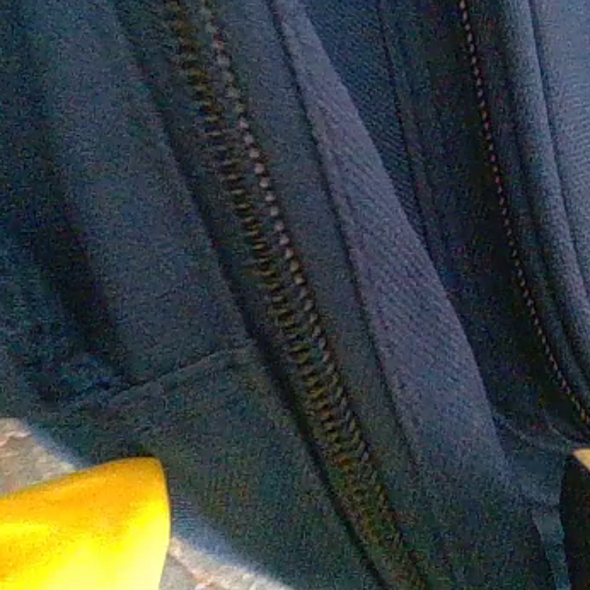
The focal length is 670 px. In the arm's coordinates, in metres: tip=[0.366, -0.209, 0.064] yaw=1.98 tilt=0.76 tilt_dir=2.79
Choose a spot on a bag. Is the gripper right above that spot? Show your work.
Bag: at (333, 171)
Where the gripper would land: (361, 488)
Offset right in the picture ≈ -0.015 m
Offset up in the picture ≈ 0.040 m
Picture right, in the arm's axes = (cos(yaw), sin(yaw)) = (cos(1.98), sin(1.98)) = (-0.398, 0.917)
Picture up, in the arm's axes = (-sin(yaw), cos(yaw)) = (-0.917, -0.398)
Move = offset right × picture right + offset up × picture up = -0.015 × (-0.398, 0.917) + 0.040 × (-0.917, -0.398) = (-0.031, -0.030) m
Goal = tip + move = (0.366, -0.209) + (-0.031, -0.030) = (0.335, -0.239) m
Distance to move = √((-0.031)² + (-0.030)²) = 0.043 m
Lined up (within 0.02 m)? 0.043 ≥ 0.02, so no
